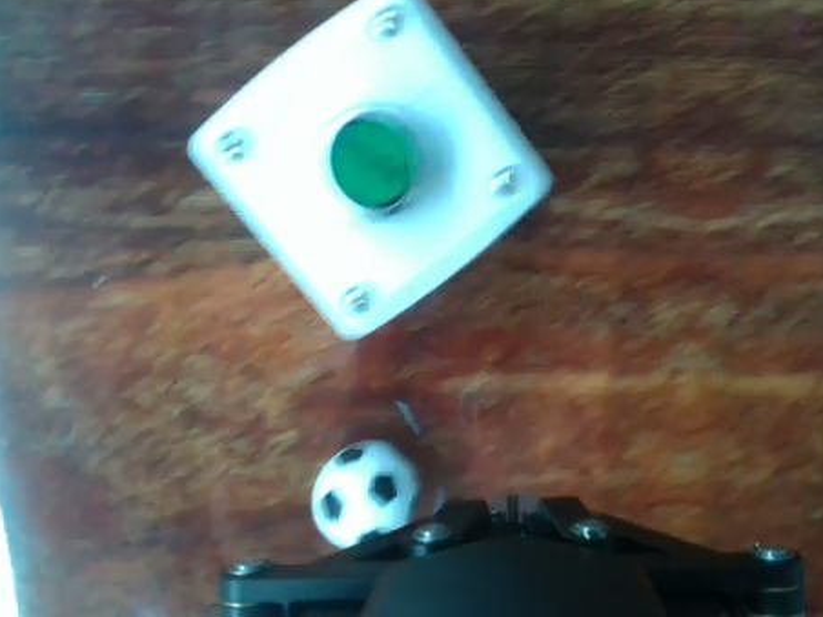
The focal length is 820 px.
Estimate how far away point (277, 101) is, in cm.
22.0
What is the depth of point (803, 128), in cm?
31.0
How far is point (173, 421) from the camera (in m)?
0.30
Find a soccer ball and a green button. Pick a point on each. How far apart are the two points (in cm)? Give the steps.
Soccer ball: pixel (365, 492), depth ≈ 27.4 cm
Green button: pixel (372, 161), depth ≈ 21.2 cm
Gap in the image plane ≈ 10.2 cm
Depth gap = 27.4 - 21.2 = 6.2 cm
Total distance = √(gap in the image plane² + depth gap²) = √(10.2² + 6.2²) = 11.9 cm
